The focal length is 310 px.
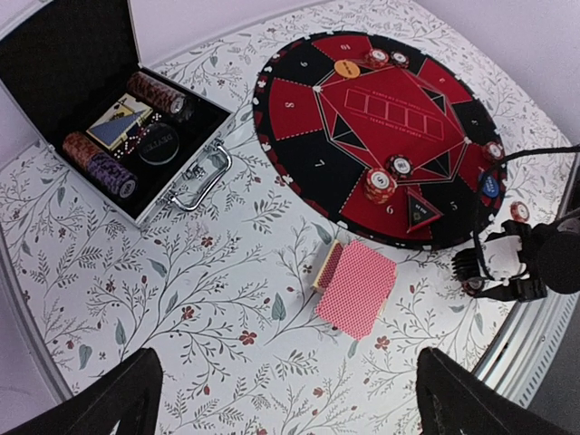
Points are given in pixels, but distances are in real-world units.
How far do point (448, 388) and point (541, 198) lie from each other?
0.61 meters

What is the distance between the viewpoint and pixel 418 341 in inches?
13.72

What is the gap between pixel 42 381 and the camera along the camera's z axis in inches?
10.59

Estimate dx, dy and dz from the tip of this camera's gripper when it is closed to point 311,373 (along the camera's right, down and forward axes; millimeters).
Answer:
(27, 133, 229)

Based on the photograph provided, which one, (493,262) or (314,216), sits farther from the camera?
(314,216)

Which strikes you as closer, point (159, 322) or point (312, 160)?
point (159, 322)

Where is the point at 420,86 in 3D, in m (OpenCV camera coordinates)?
(0.260, -0.248, 0.533)

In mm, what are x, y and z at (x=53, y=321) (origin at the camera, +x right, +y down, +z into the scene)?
(-301, 139, 304)

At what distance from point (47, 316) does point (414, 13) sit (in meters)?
1.02

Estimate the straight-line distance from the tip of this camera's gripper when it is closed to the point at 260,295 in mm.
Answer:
266

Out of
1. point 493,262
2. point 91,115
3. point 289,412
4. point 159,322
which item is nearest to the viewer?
point 493,262

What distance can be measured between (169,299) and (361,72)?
491 mm

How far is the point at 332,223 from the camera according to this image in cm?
40.0

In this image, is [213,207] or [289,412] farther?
[213,207]

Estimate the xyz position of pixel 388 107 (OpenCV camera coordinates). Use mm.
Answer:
(174, -183, 494)

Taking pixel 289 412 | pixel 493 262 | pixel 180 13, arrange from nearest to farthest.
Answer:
pixel 493 262, pixel 289 412, pixel 180 13

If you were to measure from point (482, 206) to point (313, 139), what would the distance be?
299mm

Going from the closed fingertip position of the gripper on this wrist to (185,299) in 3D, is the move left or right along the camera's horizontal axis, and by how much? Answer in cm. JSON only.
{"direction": "left", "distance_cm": 12.0}

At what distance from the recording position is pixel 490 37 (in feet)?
2.08

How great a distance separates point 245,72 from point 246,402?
0.49 meters

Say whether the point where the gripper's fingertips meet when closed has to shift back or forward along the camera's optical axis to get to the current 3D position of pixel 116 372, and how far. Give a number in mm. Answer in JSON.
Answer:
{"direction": "back", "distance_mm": 22}

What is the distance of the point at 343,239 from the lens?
0.39 meters

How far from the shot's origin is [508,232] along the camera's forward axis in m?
0.30

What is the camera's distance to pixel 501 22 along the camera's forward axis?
580 mm

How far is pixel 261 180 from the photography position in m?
0.41

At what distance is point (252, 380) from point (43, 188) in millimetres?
405

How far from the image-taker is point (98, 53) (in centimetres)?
33.6
